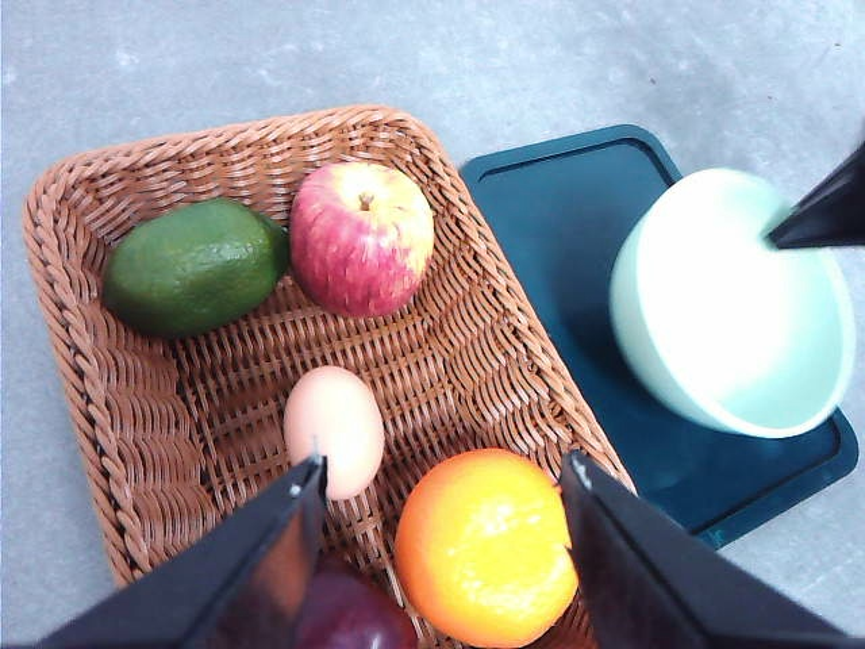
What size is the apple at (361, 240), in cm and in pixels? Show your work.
Actual span: about 7.5 cm
Edges: (361, 162), (361, 315)
Apparent span = 315 - 162 = 153 px
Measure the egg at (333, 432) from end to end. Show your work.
Actual span: about 5.8 cm
Edges: (333, 367), (333, 498)
Apparent span = 498 - 367 = 131 px
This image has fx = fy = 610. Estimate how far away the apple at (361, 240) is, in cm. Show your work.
Distance from the camera = focal length * actual span / apparent span = 610 * 7.5 / 153 = 29.9 cm
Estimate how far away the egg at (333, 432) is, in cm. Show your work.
Distance from the camera = focal length * actual span / apparent span = 610 * 5.8 / 131 = 27.0 cm
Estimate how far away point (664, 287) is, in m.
0.371
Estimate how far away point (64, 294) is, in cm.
25.1
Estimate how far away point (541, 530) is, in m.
0.244
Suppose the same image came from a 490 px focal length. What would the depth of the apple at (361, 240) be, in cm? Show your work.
Distance from the camera = focal length * actual span / apparent span = 490 * 7.5 / 153 = 24.0 cm
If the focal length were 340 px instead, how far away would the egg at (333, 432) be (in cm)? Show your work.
Distance from the camera = focal length * actual span / apparent span = 340 * 5.8 / 131 = 15.1 cm
